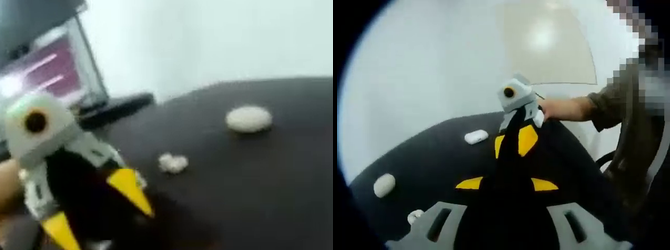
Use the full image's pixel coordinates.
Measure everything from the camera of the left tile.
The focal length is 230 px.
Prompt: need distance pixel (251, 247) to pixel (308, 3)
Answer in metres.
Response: 0.568 metres

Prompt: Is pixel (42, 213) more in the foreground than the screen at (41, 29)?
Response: Yes

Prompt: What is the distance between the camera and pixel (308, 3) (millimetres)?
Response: 438 millimetres

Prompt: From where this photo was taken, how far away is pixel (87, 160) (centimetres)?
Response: 21.3 centimetres

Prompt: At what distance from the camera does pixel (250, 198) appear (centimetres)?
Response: 16.8 centimetres

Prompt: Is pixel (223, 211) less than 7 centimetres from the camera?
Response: No

